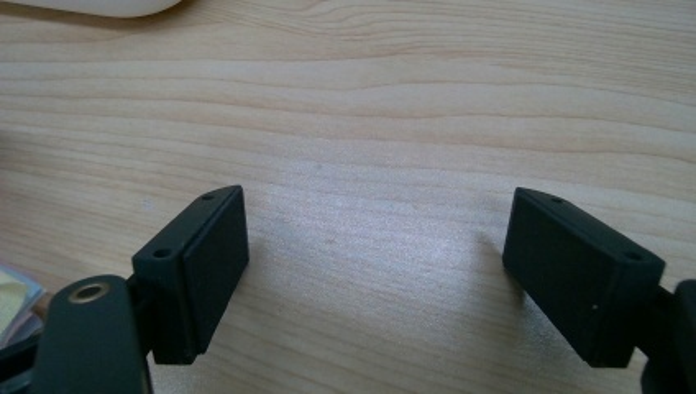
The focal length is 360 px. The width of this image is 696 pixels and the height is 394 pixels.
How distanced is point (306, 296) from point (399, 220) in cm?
3.5

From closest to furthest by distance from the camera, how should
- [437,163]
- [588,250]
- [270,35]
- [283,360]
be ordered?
[588,250], [283,360], [437,163], [270,35]

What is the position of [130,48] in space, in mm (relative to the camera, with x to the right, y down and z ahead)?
(-86, -59, 141)

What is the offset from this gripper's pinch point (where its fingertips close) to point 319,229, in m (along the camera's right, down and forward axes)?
(-0.017, 0.003, -0.007)

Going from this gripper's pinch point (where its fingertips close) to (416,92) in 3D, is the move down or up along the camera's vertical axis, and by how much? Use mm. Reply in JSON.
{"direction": "up", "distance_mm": 45}

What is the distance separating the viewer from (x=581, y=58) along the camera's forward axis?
5.51 inches

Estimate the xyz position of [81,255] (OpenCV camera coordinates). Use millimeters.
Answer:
(-76, 17, 101)

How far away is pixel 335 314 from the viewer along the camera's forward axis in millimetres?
94

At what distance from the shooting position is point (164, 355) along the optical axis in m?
0.06

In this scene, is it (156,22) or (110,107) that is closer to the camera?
(110,107)

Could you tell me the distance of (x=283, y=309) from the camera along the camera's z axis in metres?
0.09

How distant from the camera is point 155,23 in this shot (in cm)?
14.8

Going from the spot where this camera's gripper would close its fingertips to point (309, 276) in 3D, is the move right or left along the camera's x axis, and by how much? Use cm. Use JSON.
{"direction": "left", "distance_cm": 1.9}

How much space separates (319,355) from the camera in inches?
3.51

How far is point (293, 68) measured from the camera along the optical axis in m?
0.14

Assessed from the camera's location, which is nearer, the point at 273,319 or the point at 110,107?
the point at 273,319

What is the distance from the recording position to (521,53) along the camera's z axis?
0.14 metres

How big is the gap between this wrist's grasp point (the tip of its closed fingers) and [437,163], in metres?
0.03

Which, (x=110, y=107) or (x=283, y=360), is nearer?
(x=283, y=360)

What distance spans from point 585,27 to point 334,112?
0.376 ft

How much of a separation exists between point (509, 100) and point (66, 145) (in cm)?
15.5

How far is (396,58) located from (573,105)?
0.07 metres

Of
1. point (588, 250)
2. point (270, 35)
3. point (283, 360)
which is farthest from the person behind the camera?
point (270, 35)

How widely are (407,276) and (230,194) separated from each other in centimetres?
5.2

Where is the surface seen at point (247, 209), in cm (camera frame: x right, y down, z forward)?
(-3.0, 0.4, 10.8)

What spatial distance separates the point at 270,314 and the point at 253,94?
0.08 metres

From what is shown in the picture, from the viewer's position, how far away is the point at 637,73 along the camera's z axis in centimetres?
13.7
